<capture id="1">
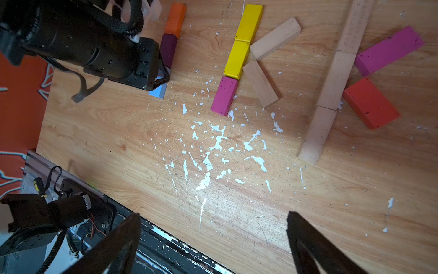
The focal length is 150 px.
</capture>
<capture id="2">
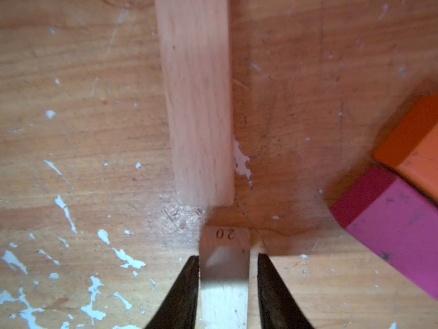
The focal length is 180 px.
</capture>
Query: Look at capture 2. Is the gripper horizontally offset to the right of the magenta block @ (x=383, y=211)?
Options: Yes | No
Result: No
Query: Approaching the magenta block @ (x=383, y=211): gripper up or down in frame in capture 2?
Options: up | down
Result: up
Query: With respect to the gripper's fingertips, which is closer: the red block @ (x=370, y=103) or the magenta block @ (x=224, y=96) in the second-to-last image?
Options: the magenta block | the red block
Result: the magenta block
